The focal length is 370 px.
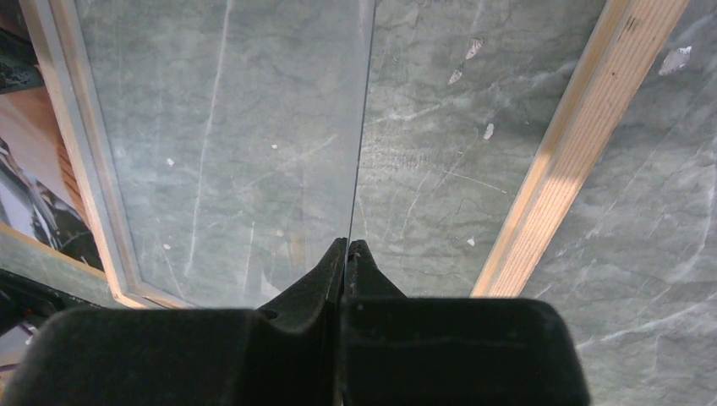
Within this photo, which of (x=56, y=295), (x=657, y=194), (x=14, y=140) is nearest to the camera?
(x=657, y=194)

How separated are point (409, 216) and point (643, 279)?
0.421ft

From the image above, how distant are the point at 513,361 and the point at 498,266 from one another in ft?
0.623

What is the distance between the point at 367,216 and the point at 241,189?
96mm

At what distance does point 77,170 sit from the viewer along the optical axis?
0.934 ft

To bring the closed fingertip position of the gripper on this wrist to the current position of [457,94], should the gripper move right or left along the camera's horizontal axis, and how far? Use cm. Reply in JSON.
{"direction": "right", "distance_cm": 5.1}

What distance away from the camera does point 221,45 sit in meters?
0.212

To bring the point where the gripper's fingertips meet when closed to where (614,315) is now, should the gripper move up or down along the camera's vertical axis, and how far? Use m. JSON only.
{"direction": "down", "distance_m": 0.046}

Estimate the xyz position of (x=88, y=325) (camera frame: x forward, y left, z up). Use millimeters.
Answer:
(32, 25, -11)

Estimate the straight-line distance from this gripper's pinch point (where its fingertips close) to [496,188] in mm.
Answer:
93

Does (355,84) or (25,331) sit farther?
(25,331)

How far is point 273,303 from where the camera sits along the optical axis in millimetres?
84

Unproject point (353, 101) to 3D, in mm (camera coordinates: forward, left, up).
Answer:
(200, 7, 55)

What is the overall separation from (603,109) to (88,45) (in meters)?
0.312

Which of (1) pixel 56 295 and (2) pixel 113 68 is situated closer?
(2) pixel 113 68

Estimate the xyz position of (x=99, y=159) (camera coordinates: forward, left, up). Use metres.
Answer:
(0.296, 0.217, 0.034)

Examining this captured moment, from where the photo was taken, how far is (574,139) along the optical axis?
6.25 inches

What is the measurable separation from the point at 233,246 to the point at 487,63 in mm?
229

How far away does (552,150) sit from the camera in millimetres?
169

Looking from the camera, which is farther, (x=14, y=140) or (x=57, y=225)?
(x=57, y=225)

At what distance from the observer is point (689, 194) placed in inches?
6.51

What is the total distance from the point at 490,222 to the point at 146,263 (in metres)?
0.325

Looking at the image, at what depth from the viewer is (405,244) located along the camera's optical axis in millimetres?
234

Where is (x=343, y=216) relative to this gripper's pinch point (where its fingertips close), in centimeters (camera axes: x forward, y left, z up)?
(9.2, 0.8, 0.8)

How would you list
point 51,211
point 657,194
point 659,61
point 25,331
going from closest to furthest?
point 659,61
point 657,194
point 51,211
point 25,331

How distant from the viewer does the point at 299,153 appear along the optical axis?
0.753ft

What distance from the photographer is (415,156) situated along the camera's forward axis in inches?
8.01
